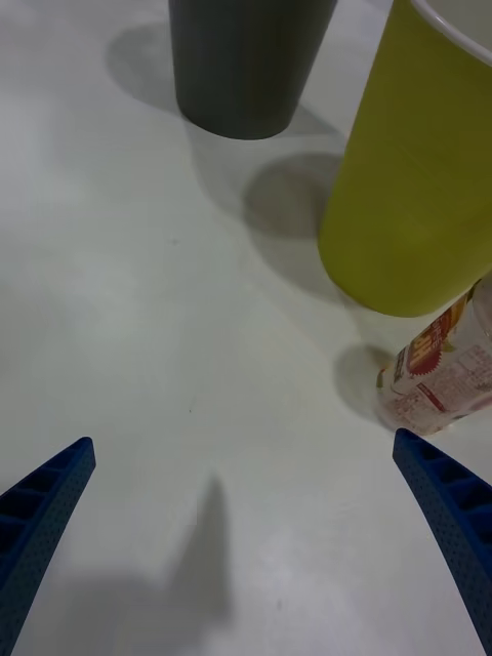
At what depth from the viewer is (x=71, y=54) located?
52.3 centimetres

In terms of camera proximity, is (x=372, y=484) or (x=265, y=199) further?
(x=265, y=199)

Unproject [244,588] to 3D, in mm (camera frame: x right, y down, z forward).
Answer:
(2, 167, 258)

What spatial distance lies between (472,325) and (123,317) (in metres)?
0.259

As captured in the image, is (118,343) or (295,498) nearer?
(295,498)

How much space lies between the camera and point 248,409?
324mm

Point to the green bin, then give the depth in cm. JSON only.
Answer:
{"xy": [410, 195], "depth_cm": 28.4}

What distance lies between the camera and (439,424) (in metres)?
0.303

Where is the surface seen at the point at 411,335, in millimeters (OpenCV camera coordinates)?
(166, 5, 394)

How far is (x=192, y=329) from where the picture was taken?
1.153 ft

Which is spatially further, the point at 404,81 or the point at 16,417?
the point at 16,417

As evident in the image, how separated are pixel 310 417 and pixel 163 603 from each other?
0.166 meters

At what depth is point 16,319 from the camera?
321 millimetres

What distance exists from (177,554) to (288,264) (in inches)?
10.84

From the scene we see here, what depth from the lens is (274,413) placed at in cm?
32.7

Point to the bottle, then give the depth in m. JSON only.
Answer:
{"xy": [440, 374], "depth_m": 0.267}

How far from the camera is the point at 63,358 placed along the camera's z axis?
1.027ft

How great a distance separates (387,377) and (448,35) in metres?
0.224

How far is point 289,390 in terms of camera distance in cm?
34.0
